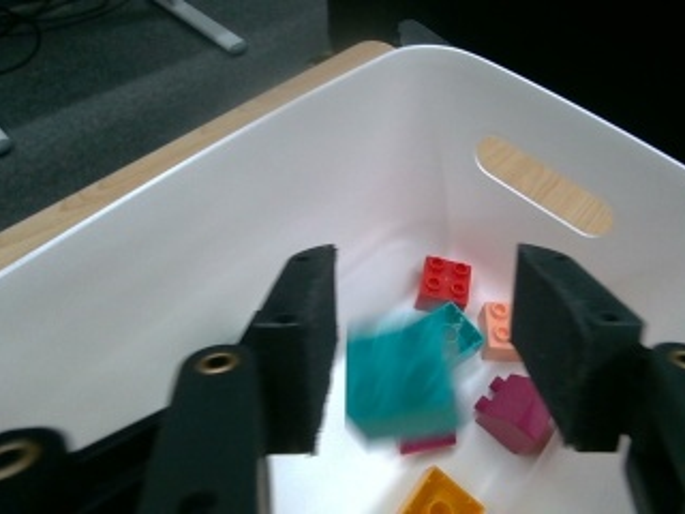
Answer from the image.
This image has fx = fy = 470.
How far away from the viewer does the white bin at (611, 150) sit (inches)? Close to 8.0 in.
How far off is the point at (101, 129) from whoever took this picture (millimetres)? Around 1359 mm.
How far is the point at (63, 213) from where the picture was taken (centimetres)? Roughly 35.4 cm.
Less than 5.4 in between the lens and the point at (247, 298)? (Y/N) N.
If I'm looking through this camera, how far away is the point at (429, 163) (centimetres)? About 28.5 cm.
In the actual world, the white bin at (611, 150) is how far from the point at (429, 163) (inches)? Around 4.2 in, point to point.
